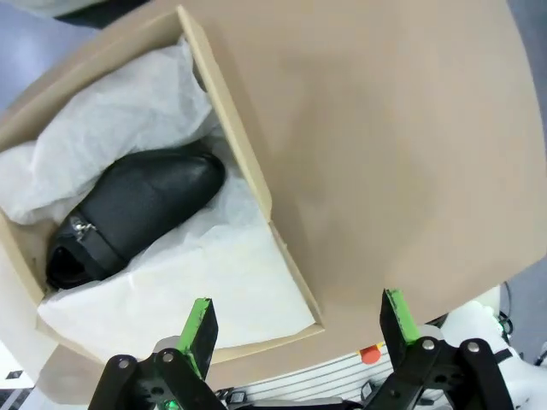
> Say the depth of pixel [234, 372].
Its depth is about 48.5 centimetres.
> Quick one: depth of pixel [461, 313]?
It's roughly 55.5 centimetres from the lens.
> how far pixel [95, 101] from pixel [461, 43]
46.4 centimetres
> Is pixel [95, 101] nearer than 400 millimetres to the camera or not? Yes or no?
yes
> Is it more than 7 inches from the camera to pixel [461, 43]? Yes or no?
yes
